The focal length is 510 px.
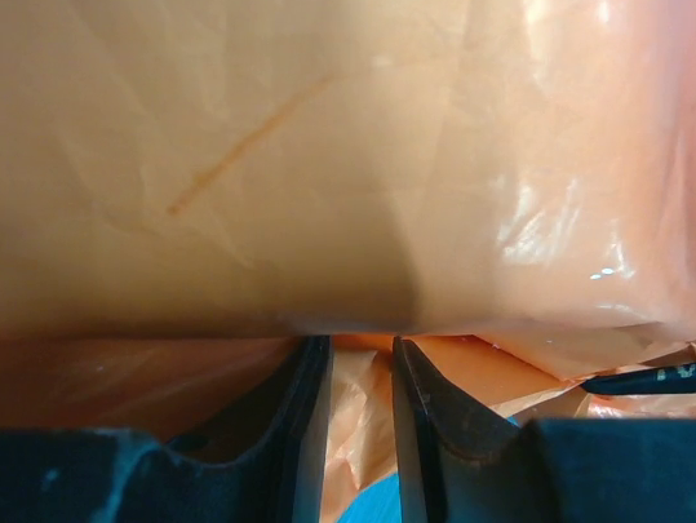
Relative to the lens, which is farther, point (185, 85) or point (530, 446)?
point (185, 85)

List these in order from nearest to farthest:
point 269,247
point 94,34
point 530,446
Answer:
point 530,446
point 94,34
point 269,247

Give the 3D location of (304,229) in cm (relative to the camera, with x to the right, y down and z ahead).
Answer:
(-0.9, -0.7, 11.1)

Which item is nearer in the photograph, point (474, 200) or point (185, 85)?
point (185, 85)

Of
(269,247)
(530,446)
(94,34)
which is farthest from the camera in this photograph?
(269,247)

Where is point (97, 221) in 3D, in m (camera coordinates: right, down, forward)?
(-0.046, -0.007, 0.094)

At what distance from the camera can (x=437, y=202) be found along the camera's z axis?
0.12 metres

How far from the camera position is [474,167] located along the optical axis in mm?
119

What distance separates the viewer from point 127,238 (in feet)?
0.32

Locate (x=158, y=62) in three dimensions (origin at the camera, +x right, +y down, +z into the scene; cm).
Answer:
(-3.4, -3.5, 9.3)

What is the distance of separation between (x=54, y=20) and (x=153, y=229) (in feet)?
0.12

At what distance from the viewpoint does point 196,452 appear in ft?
0.13

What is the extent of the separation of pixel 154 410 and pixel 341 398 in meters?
0.05

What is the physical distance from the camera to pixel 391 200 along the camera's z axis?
0.11 meters

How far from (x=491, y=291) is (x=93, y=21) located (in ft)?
0.33

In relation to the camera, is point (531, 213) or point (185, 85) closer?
point (185, 85)

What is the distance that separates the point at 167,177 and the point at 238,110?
19 millimetres

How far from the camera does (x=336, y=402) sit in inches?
5.68

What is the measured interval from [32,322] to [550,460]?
3.79 inches

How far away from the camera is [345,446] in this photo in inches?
5.76

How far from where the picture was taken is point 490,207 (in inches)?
4.78

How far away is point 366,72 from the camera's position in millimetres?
105

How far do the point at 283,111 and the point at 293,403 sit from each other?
0.06 meters
